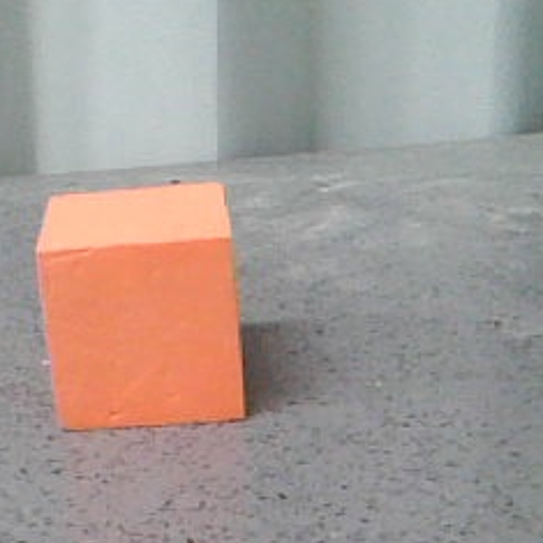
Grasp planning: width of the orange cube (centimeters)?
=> 5.9
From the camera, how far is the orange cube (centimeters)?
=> 34.4
